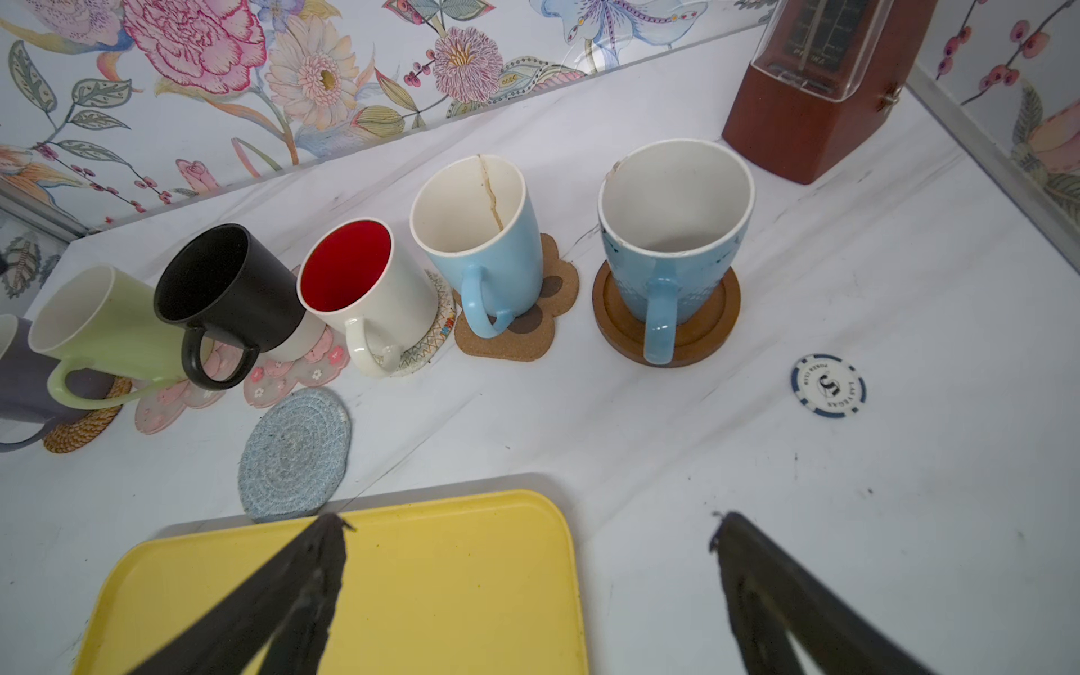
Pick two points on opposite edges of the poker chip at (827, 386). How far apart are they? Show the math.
Actual size ≈ 4.0 cm
Edges: (813, 411), (843, 360)
Size in pixels = √((843 − 813)² + (411 − 360)²) = 59 px
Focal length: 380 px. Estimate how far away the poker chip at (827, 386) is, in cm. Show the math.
Depth = focal length × actual size ÷ size in pixels = 380 × 4.0 ÷ 59 = 25.8 cm
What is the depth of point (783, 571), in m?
0.07
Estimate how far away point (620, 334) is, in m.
0.29
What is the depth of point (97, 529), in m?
0.35
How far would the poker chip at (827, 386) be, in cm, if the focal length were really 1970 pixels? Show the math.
Depth = focal length × actual size ÷ size in pixels = 1970 × 4.0 ÷ 59 = 133.6 cm
